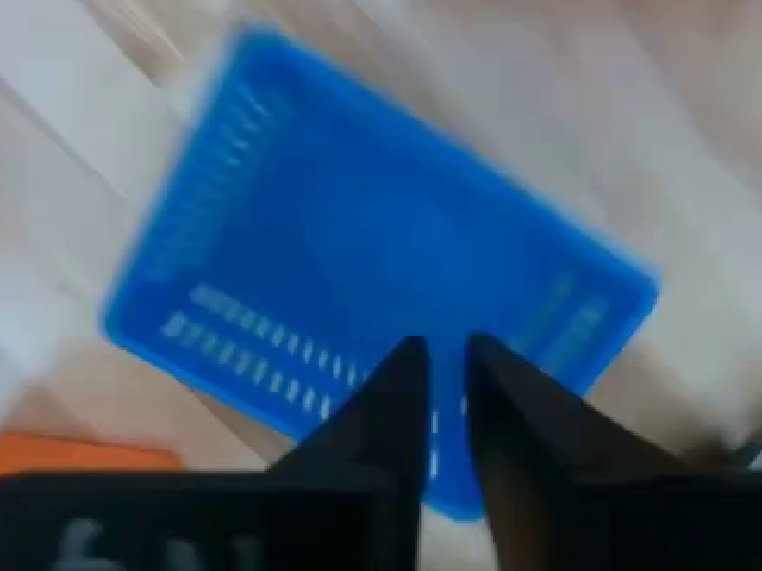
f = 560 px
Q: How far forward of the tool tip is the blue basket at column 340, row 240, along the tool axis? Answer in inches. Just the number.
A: 6.6
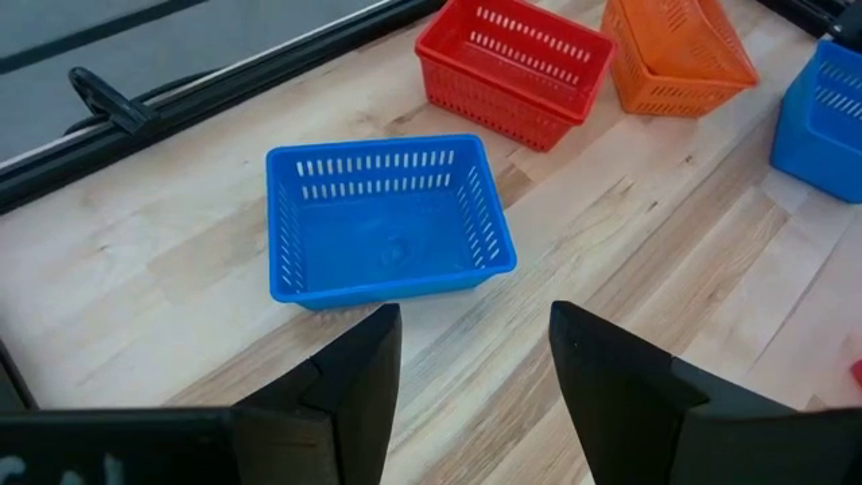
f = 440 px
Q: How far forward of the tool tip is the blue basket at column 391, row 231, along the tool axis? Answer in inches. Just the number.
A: 9.3
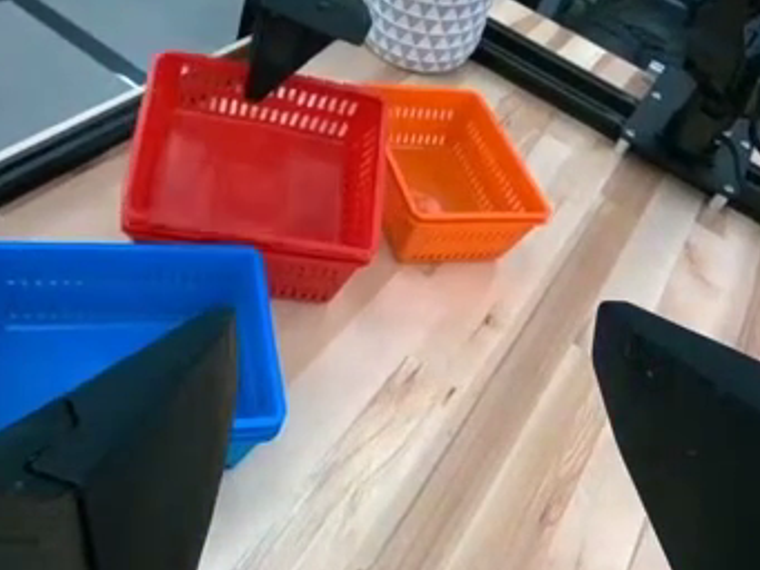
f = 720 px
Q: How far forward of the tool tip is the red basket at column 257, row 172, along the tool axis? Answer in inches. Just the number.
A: 16.1
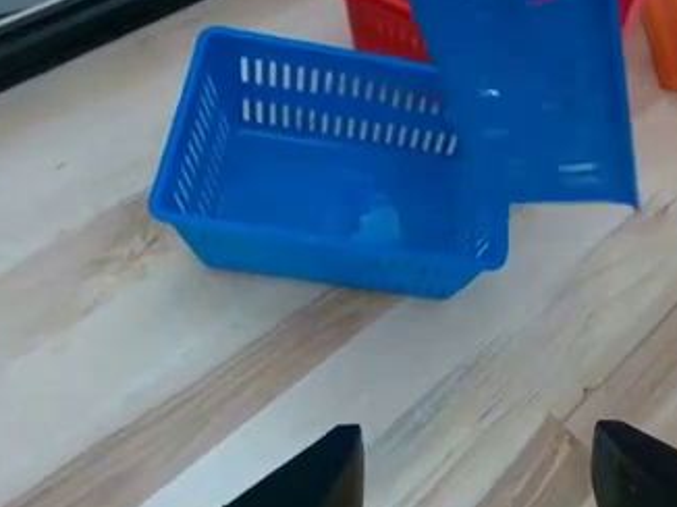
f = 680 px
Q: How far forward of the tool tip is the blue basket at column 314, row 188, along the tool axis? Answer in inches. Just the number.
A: 10.4
